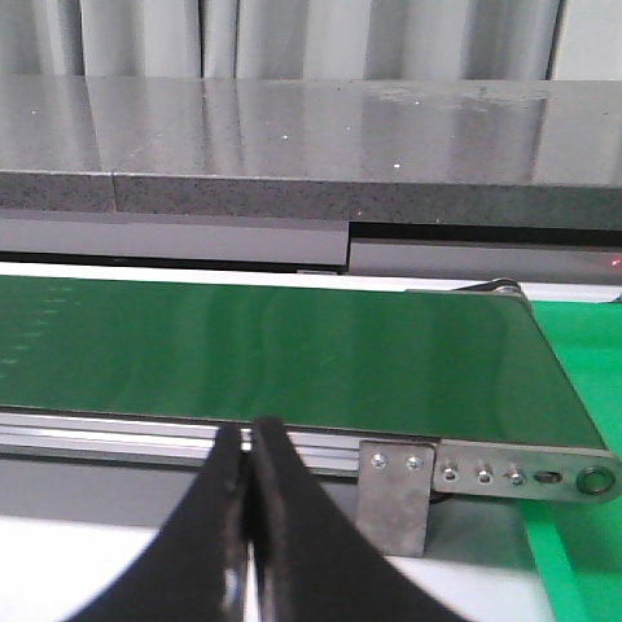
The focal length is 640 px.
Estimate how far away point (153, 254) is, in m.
0.642
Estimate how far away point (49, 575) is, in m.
0.316
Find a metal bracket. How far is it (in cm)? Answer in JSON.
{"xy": [395, 469], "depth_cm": 29.8}
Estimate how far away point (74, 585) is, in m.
0.311
